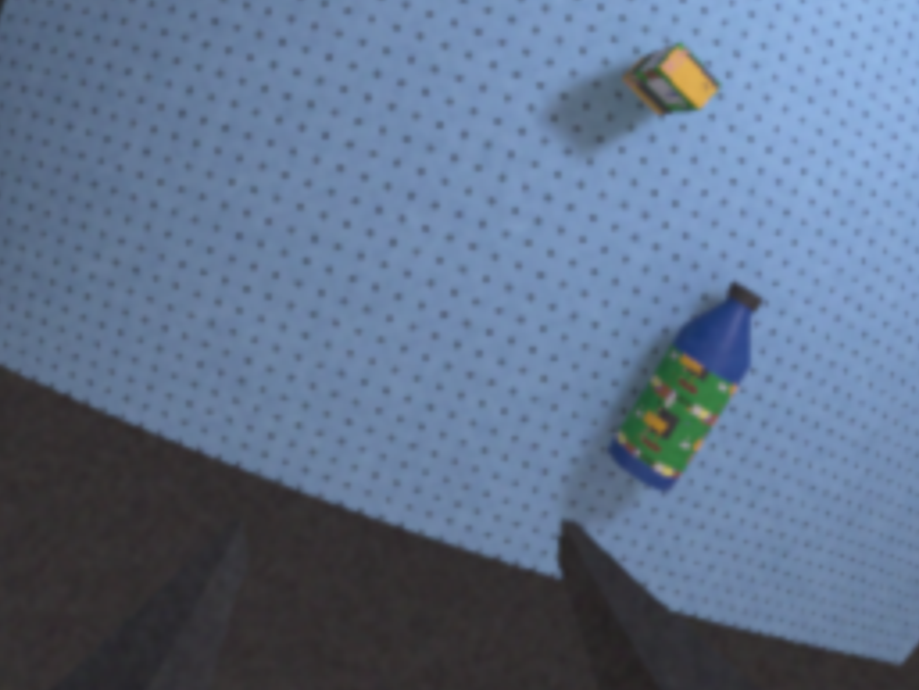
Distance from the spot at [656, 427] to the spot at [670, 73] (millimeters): 268
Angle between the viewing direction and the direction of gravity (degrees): 17
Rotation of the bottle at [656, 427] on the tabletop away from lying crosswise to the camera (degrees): 63
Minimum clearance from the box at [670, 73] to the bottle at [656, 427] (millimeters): 142
